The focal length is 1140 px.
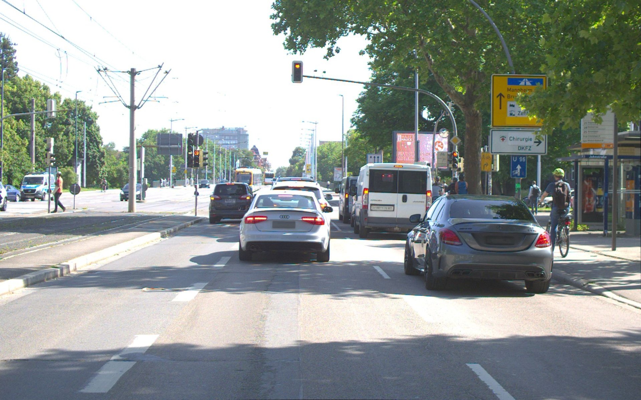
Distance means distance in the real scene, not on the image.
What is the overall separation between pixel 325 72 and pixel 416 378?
45823 mm

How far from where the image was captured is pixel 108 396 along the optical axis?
8227 mm

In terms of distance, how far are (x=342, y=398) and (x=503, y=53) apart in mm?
31992

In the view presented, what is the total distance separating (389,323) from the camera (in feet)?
42.0

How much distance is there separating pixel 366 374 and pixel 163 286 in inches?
315

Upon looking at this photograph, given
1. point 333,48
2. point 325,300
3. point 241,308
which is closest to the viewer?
point 241,308

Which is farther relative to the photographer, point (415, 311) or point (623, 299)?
point (623, 299)

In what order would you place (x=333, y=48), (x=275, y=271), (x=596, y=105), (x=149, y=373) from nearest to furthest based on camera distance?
(x=149, y=373)
(x=275, y=271)
(x=596, y=105)
(x=333, y=48)

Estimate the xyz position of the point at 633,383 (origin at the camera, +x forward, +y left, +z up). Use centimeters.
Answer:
(919, -253, -150)

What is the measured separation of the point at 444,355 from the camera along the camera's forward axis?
1052 cm

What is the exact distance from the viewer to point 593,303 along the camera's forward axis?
631 inches

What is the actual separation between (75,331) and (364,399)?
4.62 metres

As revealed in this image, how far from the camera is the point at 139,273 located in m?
19.8

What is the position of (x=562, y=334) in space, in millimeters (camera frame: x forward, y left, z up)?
(12139, -2584, -1459)

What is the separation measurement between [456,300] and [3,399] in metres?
8.69

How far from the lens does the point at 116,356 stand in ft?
33.2

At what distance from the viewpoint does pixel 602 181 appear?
1416 inches

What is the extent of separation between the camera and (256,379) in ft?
29.3

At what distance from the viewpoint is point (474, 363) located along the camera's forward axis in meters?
10.0

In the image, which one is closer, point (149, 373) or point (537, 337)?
point (149, 373)

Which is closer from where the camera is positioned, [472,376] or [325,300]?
[472,376]

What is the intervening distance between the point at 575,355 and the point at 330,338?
7.85 feet

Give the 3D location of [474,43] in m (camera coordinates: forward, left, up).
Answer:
(39.11, -5.33, 5.19)
